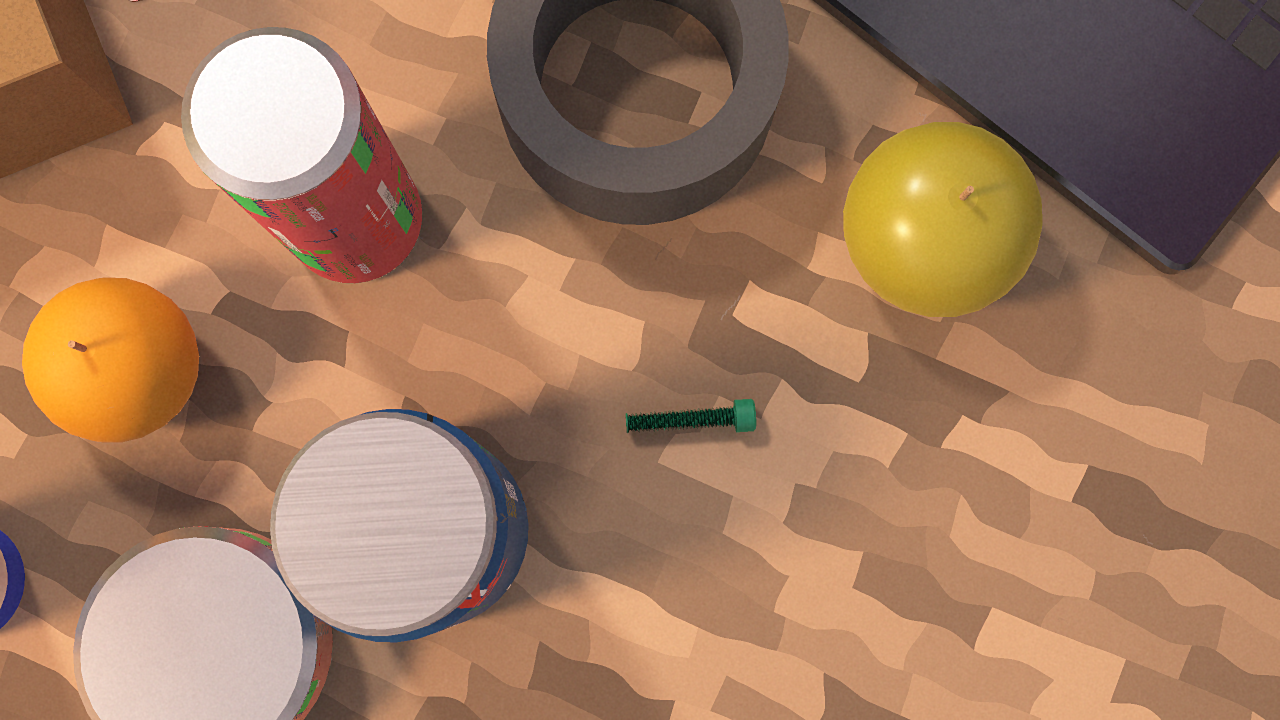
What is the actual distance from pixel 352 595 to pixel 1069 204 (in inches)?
12.41

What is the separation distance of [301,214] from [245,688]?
170mm

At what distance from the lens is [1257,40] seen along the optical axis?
54.1 cm

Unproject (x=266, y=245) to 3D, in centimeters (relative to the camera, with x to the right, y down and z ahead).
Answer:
(-14.5, -4.4, 53.9)

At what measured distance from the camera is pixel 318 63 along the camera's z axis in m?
0.410

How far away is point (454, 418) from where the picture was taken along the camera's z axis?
20.86 inches

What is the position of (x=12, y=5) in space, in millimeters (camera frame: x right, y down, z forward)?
(-216, -122, 478)

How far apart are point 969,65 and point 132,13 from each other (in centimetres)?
33.0

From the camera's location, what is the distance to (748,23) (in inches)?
19.80

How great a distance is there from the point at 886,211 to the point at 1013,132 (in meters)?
0.086

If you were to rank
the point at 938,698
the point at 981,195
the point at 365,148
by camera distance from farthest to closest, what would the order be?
the point at 938,698
the point at 981,195
the point at 365,148

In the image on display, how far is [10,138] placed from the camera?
513mm

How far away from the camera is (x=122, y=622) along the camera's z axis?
0.484 m

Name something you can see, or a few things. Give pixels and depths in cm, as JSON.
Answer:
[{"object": "bolt", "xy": [698, 418], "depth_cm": 52.2}, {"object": "can", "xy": [199, 633], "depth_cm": 48.3}]

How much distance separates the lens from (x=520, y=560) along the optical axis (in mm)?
503

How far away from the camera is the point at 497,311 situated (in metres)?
0.536

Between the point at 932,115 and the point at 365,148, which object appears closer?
the point at 365,148

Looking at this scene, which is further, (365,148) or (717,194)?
(717,194)
